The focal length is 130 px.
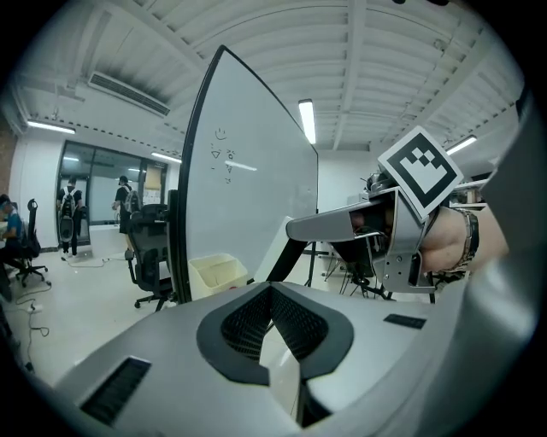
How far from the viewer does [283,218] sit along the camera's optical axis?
2.185 feet

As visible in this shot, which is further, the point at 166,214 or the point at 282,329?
the point at 166,214

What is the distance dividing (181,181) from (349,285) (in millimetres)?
2333

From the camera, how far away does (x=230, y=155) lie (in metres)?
0.36

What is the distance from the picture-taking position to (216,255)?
34.0cm

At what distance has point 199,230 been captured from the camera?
298 mm

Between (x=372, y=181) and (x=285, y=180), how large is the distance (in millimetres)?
550

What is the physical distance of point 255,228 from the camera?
18.92 inches

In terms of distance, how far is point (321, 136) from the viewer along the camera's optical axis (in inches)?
106.91

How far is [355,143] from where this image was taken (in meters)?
2.81

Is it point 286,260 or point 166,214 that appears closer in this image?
point 286,260

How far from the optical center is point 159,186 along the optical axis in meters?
3.49

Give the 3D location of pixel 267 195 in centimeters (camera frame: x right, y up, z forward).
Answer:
(-1.8, 8.6, 53.1)

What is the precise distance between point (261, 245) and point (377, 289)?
195.6cm

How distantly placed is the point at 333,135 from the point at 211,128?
3.26 metres

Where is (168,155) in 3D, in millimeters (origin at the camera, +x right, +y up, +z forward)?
(-3380, 1976, 3357)

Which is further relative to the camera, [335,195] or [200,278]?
[335,195]

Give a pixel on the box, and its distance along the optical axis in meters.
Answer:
[218, 271], 0.294 meters
